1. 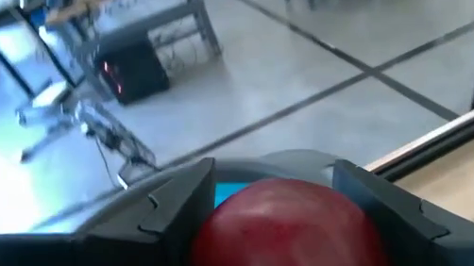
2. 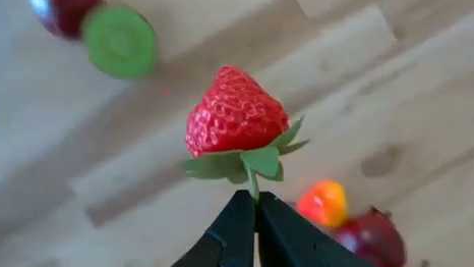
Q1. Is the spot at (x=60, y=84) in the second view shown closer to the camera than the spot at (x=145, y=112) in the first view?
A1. Yes.

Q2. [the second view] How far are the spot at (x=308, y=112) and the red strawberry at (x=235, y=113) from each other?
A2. About 0.17 metres.

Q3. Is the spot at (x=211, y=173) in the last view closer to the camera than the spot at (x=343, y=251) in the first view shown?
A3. No.

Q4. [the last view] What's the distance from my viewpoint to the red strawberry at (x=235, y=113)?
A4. About 0.10 metres.

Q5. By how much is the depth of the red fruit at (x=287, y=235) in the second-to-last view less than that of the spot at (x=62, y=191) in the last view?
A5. 0.18 metres.

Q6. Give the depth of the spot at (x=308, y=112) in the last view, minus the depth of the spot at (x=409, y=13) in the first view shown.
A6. -2.46 metres.

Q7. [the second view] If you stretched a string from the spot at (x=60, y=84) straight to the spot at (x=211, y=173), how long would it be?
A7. About 0.21 metres.

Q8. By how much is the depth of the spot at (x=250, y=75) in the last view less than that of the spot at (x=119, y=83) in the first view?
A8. 2.52 metres.

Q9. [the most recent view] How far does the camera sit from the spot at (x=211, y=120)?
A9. About 0.10 metres.

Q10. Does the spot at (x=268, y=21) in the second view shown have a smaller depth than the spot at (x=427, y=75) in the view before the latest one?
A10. Yes.

